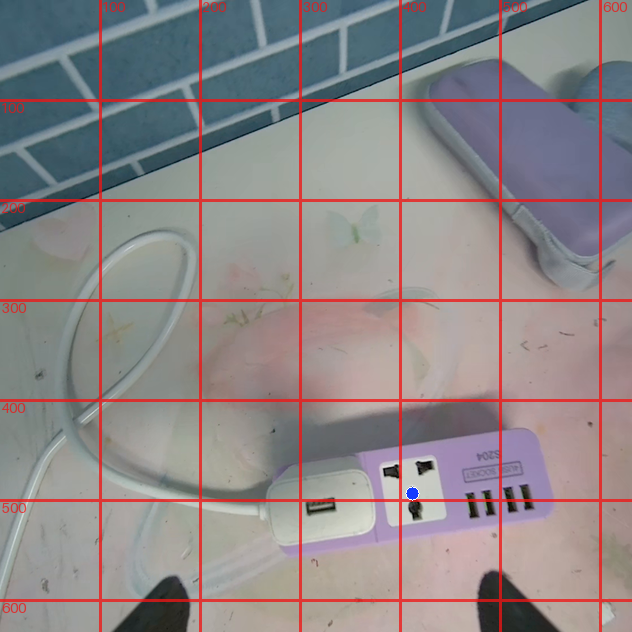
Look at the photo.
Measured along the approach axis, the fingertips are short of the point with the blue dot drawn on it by 4.0 inches.
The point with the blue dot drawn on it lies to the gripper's right.
